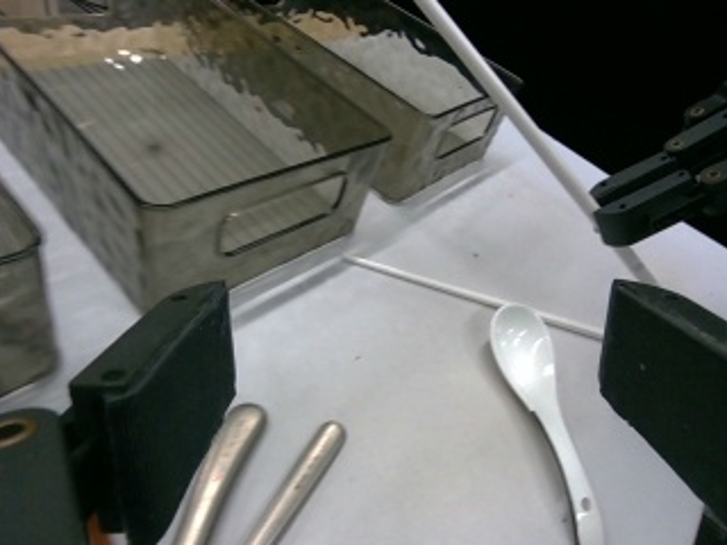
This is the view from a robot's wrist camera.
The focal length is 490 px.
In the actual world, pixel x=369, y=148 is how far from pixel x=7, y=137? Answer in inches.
It comes to 8.3in.
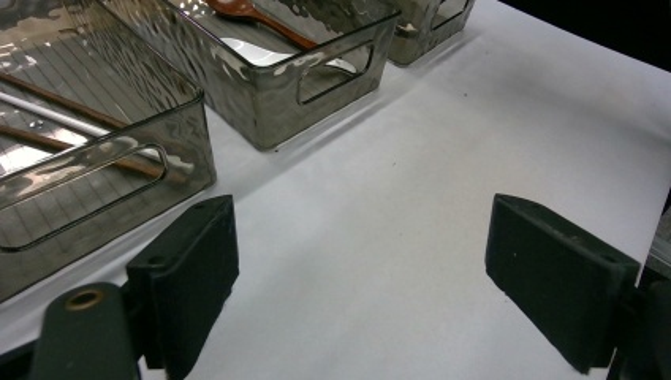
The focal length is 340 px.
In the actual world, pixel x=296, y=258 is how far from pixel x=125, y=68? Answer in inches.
It comes to 8.4in.
